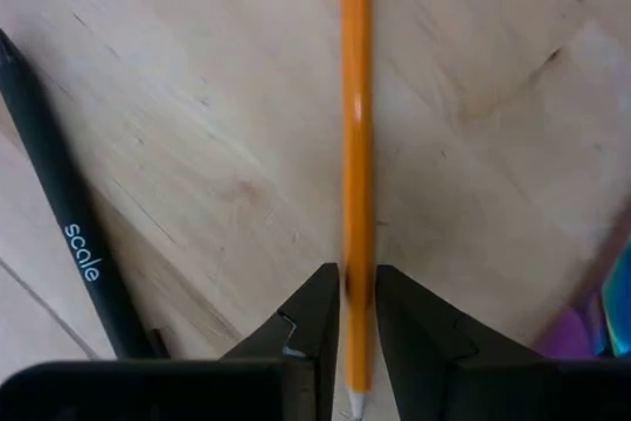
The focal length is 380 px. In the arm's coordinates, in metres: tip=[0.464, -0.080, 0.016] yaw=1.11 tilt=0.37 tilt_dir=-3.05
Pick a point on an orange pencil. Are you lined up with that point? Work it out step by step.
Orange pencil: pixel (351, 56)
Spot straight below the gripper: (357, 280)
Gap right in the image ~ -0.001 m
Gap up in the image ~ 0.063 m
Image right, in the arm's axes = (cos(yaw), sin(yaw)) = (cos(1.11), sin(1.11)) = (0.445, 0.896)
Image up, in the arm's axes = (-sin(yaw), cos(yaw)) = (-0.896, 0.445)
Move = gap right * image right + gap up * image up = -0.001 * (0.445, 0.896) + 0.063 * (-0.896, 0.445) = (-0.057, 0.027) m
Target = tip + move = (0.464, -0.080) + (-0.057, 0.027) = (0.407, -0.053) m
Length of the move = sqrt((-0.057)**2 + 0.027**2) = 0.063 m
Lined up (within 0.02 m)? 0.063 >= 0.02, so no
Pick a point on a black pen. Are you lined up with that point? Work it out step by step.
Black pen: pixel (19, 83)
Spot straight below the gripper: (357, 280)
Gap right in the image ~ -0.100 m
Gap up in the image ~ 0.059 m
Image right, in the arm's axes = (cos(yaw), sin(yaw)) = (cos(1.11), sin(1.11)) = (0.445, 0.896)
Image up, in the arm's axes = (-sin(yaw), cos(yaw)) = (-0.896, 0.445)
Move = gap right * image right + gap up * image up = -0.100 * (0.445, 0.896) + 0.059 * (-0.896, 0.445) = (-0.097, -0.063) m
Target = tip + move = (0.464, -0.080) + (-0.097, -0.063) = (0.367, -0.143) m
Length of the move = sqrt((-0.097)**2 + (-0.063)**2) = 0.116 m
Lined up (within 0.02 m)? 0.116 >= 0.02, so no
